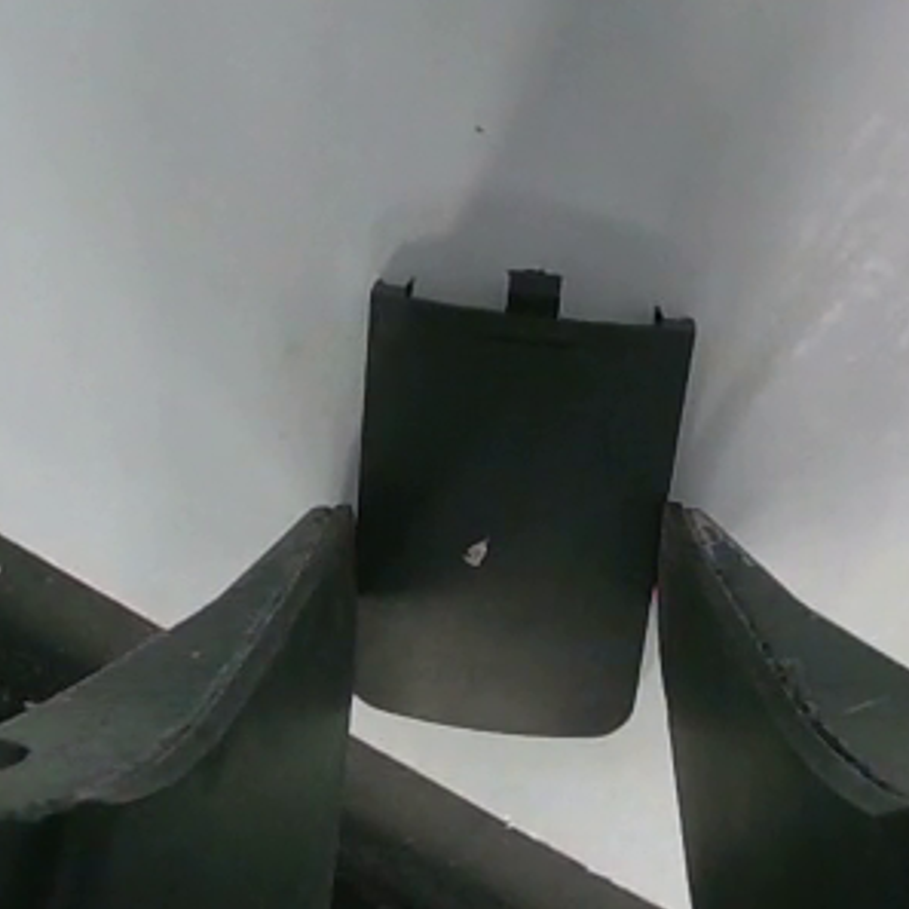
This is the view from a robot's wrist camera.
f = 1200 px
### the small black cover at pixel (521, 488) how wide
4 cm

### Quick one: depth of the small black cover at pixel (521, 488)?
14 cm

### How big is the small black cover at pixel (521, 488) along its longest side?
6 cm

